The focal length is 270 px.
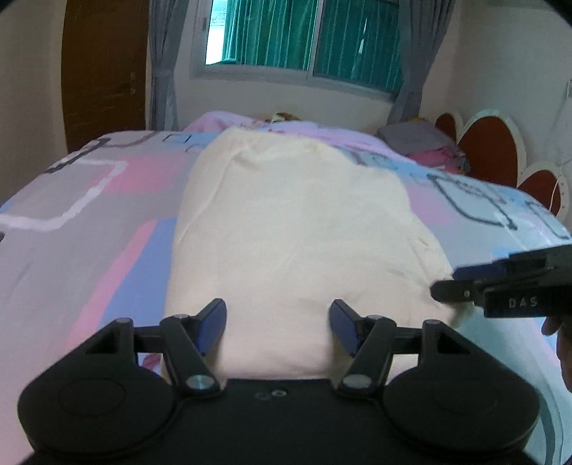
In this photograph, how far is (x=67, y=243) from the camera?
246 mm

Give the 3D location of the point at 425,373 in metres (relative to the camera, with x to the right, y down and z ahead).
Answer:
(0.040, 0.036, 0.059)

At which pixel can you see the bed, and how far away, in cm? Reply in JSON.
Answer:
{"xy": [72, 229], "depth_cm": 26.6}

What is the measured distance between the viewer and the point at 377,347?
8.0cm

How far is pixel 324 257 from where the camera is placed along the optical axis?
19.6 centimetres

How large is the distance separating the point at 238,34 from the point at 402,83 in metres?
1.30

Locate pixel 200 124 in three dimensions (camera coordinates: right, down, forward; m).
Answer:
(-0.370, -0.539, 1.102)

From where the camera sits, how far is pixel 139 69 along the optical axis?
1.43 m

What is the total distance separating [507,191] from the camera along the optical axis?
29.98 inches

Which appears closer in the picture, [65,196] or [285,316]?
[285,316]

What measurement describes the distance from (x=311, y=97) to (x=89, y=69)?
1783 millimetres

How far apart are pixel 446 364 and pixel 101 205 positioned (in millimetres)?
409

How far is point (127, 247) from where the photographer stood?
266mm

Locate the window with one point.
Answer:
(304,39)

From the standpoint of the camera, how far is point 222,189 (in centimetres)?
24.2

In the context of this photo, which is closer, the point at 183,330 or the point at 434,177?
the point at 183,330

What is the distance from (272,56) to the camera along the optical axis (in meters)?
1.60

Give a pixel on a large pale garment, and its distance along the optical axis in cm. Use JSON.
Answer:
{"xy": [293, 229], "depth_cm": 21.1}

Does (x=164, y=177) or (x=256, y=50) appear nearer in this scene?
(x=164, y=177)

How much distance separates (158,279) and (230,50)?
1960 millimetres
